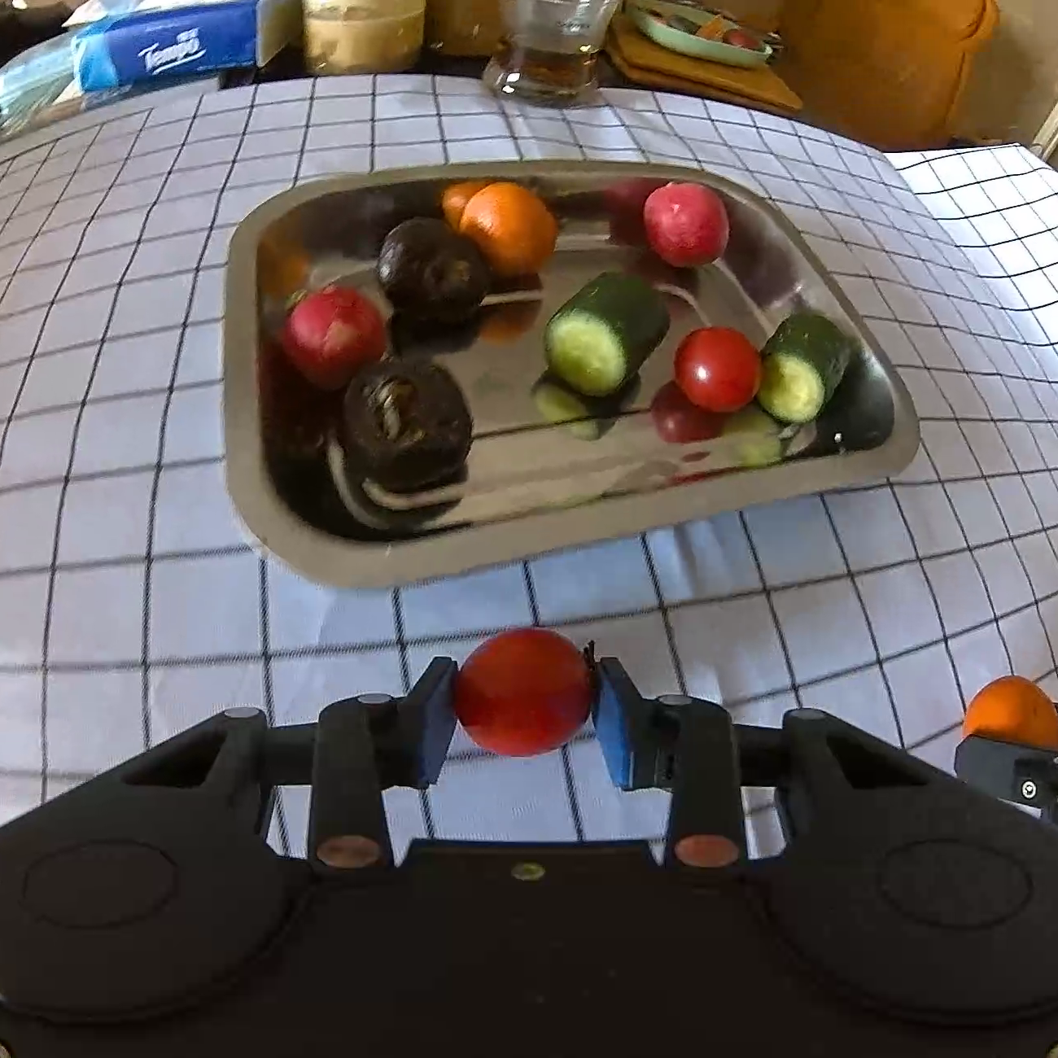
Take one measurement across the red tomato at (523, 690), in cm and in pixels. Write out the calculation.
True span ≈ 3.0 cm
Edges: (523, 629), (523, 755)
Apparent span = 755 - 629 = 126 px
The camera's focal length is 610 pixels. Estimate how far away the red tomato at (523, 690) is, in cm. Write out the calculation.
Distance from the camera = focal length · true span / apparent span = 610 · 3.0 / 126 = 14.5 cm
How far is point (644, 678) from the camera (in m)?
0.181
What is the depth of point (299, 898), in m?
0.051
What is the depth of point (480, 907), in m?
0.052
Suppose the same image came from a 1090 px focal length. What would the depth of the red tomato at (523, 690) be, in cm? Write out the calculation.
Distance from the camera = focal length · true span / apparent span = 1090 · 3.0 / 126 = 26.0 cm
